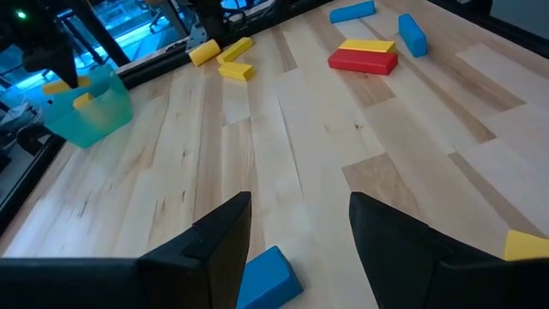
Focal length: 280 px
[request] Splitting the image with a vertical line between the yellow block near (229, 55) and the blue block near (413, 34), is the yellow block near (229, 55) in the left or right part?
[reply] left
[request] Would a gripper moving from the yellow block near (229, 55) to the red block near (347, 59) need to go rightward in the frame?
[reply] yes
